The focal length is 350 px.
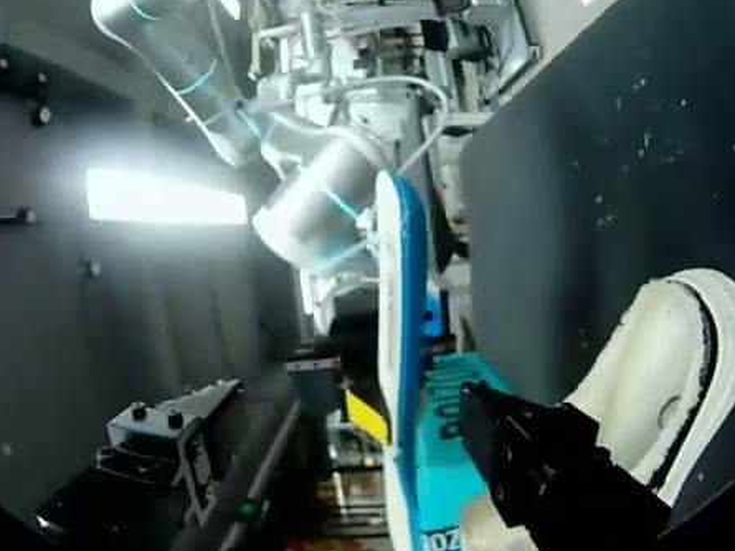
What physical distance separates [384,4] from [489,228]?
1.898m

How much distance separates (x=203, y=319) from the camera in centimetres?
369.6

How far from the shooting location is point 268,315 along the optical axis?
528.5 cm

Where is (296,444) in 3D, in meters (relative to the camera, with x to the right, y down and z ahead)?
(-1.003, 2.466, 4.586)

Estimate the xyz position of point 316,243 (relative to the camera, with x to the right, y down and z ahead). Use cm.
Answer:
(-5.9, -3.7, 39.9)

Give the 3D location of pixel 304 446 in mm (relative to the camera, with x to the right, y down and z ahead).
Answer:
(-880, 2481, 4580)

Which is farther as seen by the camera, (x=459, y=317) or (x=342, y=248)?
(x=459, y=317)

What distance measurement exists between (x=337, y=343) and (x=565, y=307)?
0.746 ft

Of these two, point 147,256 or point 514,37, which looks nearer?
point 514,37

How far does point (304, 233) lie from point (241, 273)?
4.647 metres

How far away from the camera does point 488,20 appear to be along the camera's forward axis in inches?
56.54

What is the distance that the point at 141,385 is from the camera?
2.553 meters

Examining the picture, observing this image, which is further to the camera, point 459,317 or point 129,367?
point 129,367

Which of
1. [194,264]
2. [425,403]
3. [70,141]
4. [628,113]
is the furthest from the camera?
[194,264]

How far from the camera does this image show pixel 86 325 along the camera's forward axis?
6.438 feet

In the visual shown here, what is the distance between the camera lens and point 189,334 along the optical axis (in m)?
3.387

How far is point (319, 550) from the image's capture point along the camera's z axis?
223.7 centimetres

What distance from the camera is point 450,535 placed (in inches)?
13.42

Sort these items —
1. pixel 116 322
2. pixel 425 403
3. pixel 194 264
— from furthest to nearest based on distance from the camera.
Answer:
pixel 194 264, pixel 116 322, pixel 425 403

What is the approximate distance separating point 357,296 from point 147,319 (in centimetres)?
313.5

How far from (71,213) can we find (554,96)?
8.943 feet

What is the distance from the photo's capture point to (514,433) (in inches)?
2.92

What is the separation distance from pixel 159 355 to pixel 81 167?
74.28 inches
